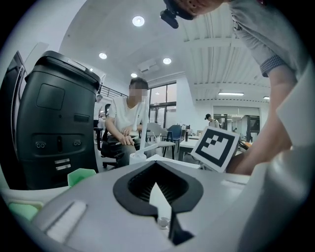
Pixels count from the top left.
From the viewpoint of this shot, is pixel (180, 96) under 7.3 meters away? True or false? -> True.
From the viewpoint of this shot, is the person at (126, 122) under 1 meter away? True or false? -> True.
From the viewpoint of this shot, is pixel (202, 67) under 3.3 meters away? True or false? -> True.
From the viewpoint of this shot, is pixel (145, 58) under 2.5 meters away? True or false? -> False.
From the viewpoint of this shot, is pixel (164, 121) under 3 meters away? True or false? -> False.
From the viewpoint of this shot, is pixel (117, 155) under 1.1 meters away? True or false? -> True.
